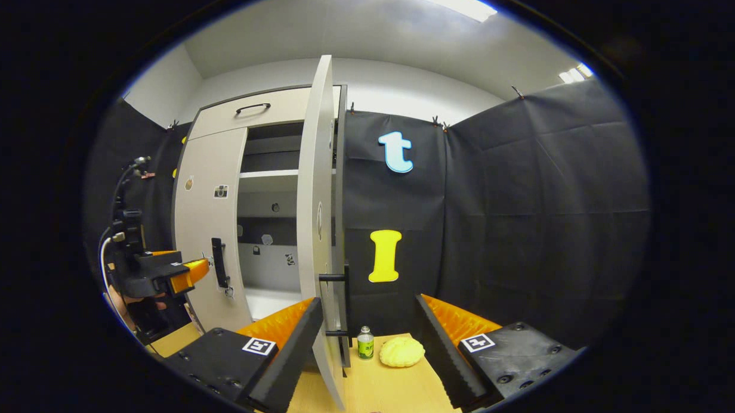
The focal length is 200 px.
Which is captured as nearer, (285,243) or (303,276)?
(303,276)

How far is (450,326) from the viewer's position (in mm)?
83

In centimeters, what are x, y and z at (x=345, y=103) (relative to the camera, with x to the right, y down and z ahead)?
(-5.6, -30.7, 43.5)

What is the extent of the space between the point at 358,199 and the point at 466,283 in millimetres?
741

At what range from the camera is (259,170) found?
65.5cm

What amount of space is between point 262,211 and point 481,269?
3.308 ft

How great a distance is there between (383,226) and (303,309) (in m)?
0.827

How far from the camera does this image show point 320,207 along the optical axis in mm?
222

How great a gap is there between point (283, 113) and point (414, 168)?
745mm

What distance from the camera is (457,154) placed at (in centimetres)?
97.7

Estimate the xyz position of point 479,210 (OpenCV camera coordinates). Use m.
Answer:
(0.549, 0.018, 0.819)

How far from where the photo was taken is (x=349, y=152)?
91.9 cm

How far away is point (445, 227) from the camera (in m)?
1.017

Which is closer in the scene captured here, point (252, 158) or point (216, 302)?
point (216, 302)

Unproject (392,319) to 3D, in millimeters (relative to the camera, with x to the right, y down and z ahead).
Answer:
(148, 734, 917)

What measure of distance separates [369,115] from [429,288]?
3.831 feet

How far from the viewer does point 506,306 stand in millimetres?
563

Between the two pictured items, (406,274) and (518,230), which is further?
(406,274)

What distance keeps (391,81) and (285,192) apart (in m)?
1.154

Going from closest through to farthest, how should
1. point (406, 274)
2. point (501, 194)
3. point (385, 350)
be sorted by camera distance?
point (385, 350)
point (501, 194)
point (406, 274)

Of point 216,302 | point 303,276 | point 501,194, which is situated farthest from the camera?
point 501,194

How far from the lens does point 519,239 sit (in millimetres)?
599

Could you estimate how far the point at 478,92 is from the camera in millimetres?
1263
